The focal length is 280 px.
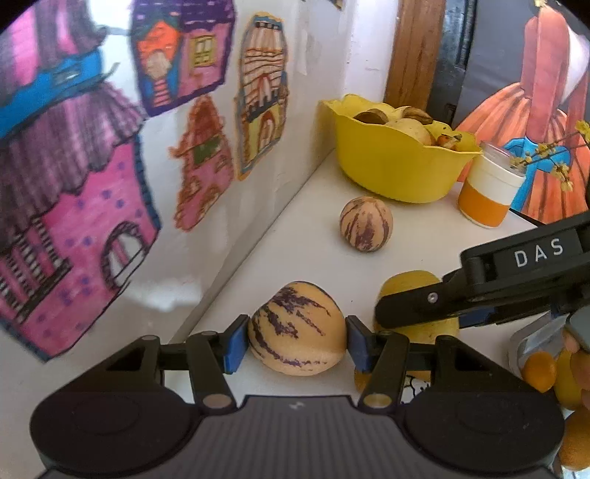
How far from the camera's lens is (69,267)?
6.5 cm

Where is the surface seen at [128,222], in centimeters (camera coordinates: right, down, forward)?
(-6.1, -1.2, 8.5)

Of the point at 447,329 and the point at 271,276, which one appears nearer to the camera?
the point at 447,329

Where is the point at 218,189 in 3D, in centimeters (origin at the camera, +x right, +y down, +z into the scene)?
(-4.1, -3.4, 13.5)

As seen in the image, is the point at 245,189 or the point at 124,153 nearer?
the point at 124,153

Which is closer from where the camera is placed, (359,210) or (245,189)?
(245,189)

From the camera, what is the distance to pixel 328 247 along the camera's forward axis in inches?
9.68

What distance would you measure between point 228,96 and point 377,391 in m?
0.135

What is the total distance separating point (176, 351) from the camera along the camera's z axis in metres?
0.090

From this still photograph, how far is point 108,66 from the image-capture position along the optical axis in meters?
0.051

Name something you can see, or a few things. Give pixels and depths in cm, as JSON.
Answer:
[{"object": "yellow bowl", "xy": [391, 173], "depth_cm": 27.8}, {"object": "metal tray", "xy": [524, 339], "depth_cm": 16.5}]

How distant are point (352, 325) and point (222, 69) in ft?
0.442

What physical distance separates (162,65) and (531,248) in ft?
0.469

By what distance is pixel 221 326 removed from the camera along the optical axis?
0.166m

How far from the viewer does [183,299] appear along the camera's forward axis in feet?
0.429

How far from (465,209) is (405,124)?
0.161 m

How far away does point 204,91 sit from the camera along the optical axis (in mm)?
95

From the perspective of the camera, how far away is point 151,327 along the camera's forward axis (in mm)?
110
